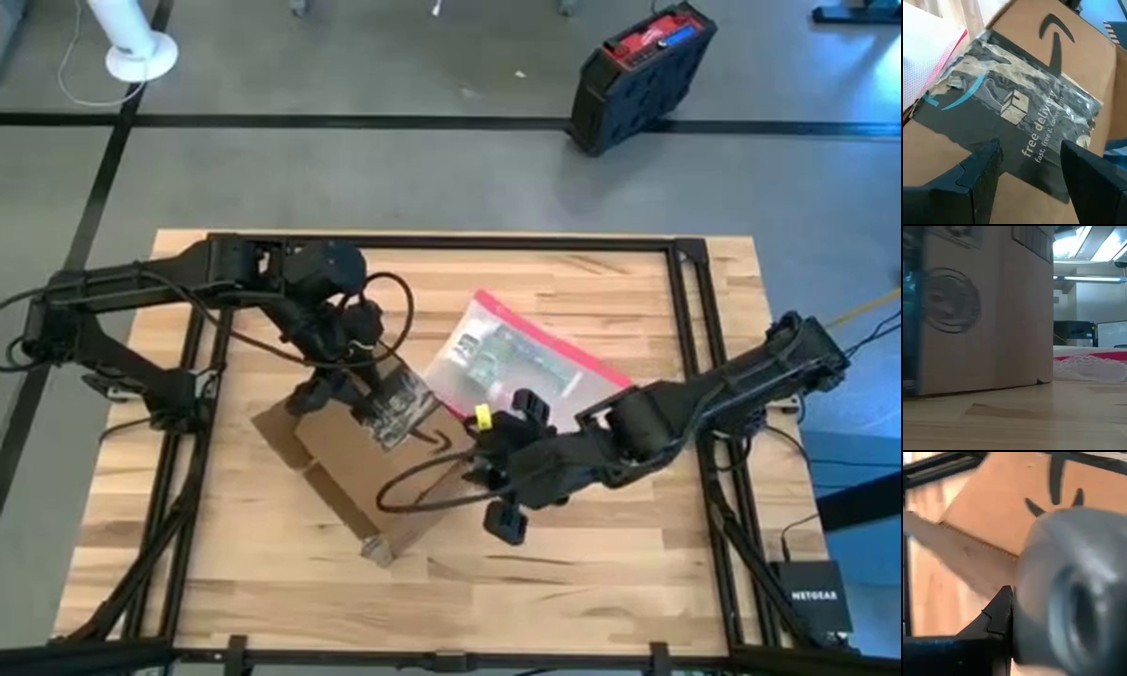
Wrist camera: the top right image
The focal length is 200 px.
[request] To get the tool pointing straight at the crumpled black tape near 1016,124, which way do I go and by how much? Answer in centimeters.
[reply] 0.4 cm left / 0.8 cm up
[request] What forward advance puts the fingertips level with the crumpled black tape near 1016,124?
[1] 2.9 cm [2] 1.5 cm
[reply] [2] 1.5 cm
